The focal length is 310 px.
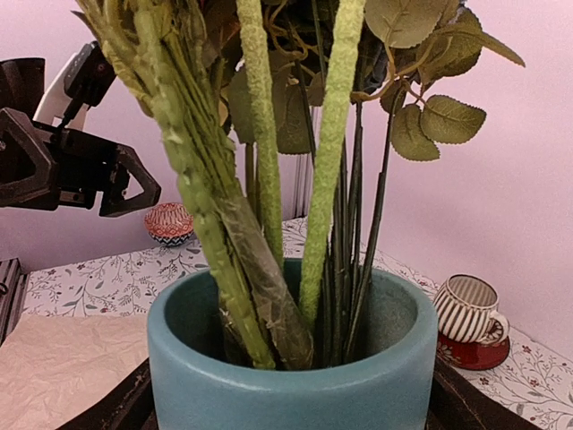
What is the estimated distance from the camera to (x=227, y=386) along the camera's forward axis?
1.82 inches

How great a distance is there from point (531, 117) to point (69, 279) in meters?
0.816

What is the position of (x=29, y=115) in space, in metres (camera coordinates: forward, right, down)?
(0.204, -0.241, -0.092)

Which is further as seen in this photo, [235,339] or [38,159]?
[38,159]

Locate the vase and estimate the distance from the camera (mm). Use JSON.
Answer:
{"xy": [295, 386], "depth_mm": 46}

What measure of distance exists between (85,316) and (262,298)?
1.472ft

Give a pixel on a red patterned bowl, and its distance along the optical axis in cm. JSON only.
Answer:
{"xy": [171, 223], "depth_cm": 65.4}

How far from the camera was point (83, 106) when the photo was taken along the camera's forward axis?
212mm

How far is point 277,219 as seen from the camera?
0.079m

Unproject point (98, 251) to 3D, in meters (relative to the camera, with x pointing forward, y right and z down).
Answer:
(0.569, -0.407, 0.081)

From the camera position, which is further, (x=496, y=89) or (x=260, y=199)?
(x=496, y=89)

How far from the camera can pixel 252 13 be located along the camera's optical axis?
0.062 metres

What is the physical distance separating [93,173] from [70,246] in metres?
0.421

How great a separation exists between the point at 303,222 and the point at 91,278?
0.507 metres

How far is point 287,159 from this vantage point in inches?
31.06

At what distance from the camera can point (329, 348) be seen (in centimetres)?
8.3

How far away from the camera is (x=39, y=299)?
1.250ft

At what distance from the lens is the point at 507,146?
39.0 cm

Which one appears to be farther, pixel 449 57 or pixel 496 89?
pixel 496 89
